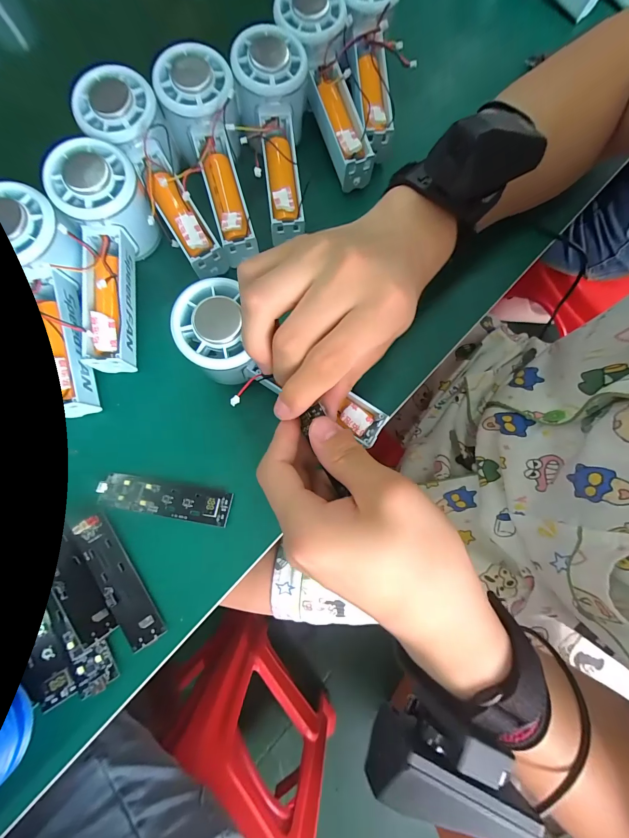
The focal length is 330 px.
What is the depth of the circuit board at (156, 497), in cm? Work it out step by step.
Endpoints: (97, 486), (230, 509)
Physical size ≈ 9.4 cm
Apparent size = √((230 - 97)² + (509 - 486)²) = 135 px
Depth = focal length · physical size / apparent size = 330 · 9.4 / 135 = 23.0 cm
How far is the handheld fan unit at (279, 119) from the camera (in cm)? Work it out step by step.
Endpoints: (261, 23), (301, 234)
Physical size ≈ 16.7 cm
Apparent size = √((301 - 261)² + (234 - 23)²) = 215 px
Depth = focal length · physical size / apparent size = 330 · 16.7 / 215 = 25.6 cm
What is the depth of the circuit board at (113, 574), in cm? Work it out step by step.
Endpoints: (84, 517), (152, 643)
Physical size ≈ 9.4 cm
Apparent size = √((152 - 84)² + (643 - 517)²) = 143 px
Depth = focal length · physical size / apparent size = 330 · 9.4 / 143 = 21.7 cm
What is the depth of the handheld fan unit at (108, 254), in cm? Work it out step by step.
Endpoints: (83, 136), (136, 371)
Physical size ≈ 17.8 cm
Apparent size = √((136 - 83)² + (371 - 136)²) = 241 px
Depth = focal length · physical size / apparent size = 330 · 17.8 / 241 = 24.4 cm
